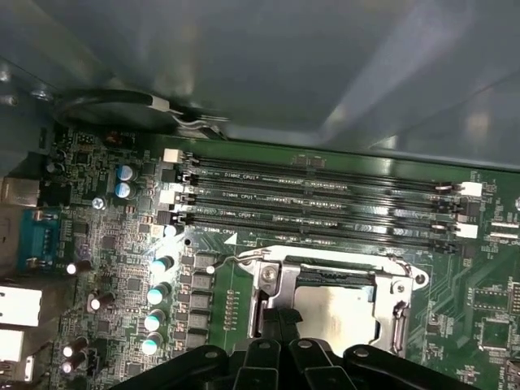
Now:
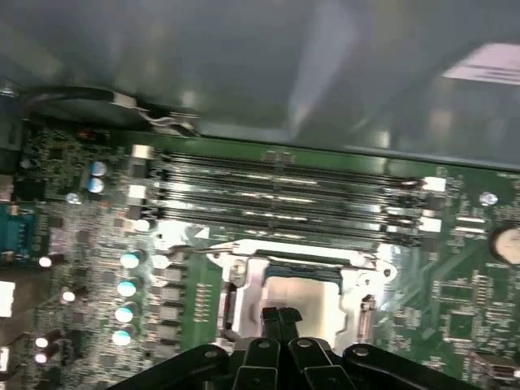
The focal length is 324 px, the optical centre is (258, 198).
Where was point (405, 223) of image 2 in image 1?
[438, 229]
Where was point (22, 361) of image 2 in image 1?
[46, 370]
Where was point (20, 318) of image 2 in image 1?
[45, 327]
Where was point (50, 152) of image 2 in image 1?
[75, 156]
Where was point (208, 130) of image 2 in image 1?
[237, 133]
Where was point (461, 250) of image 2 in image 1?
[496, 256]
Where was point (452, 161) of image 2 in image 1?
[485, 165]
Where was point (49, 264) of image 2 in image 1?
[74, 271]
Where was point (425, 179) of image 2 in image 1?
[462, 184]
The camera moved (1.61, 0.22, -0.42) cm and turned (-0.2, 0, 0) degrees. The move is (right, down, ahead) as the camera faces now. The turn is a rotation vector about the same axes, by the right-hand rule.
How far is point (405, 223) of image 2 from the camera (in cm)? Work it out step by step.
Match in image 1: (438, 229)
Lens distortion: small
With the camera's turn undone = (438, 229) rotated by (0.2, 0, 0) degrees = (438, 228)
Disparity in x = 438 - 405 = 33 px
Pixels from centre = 438 - 258 = 180 px
Depth = (focal length * move right - pixels from centre * move ahead) / disparity = (324 * 1.61 - 180 * (-0.42)) / 33 = (521.64 - (-75.6)) / 33 = 597.24 / 33 = 18.1 cm
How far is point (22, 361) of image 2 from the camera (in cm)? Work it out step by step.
Match in image 1: (46, 370)
Lens distortion: small
With the camera's turn undone = (46, 370) rotated by (0.2, 0, 0) degrees = (46, 369)
Disparity in x = 46 - 22 = 24 px
Pixels from centre = 46 - 258 = -212 px
Depth = (focal length * move right - pixels from centre * move ahead) / disparity = (324 * 1.61 - (-212) * (-0.42)) / 24 = (521.64 - 89.04) / 24 = 432.6 / 24 = 18.0 cm
